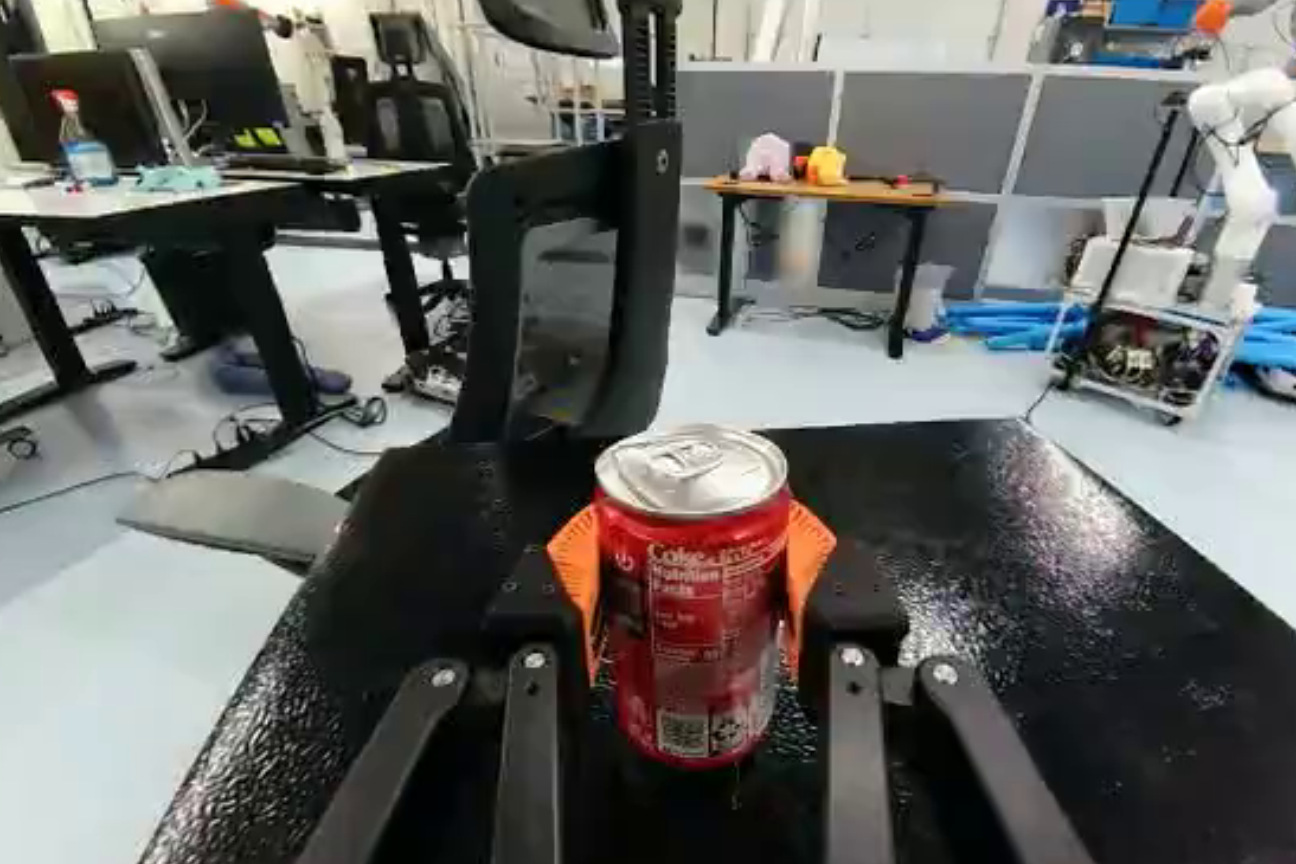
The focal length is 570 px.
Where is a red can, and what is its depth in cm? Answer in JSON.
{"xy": [693, 595], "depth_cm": 15.7}
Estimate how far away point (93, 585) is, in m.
1.341
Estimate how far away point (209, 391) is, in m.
2.196
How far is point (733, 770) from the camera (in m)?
0.201
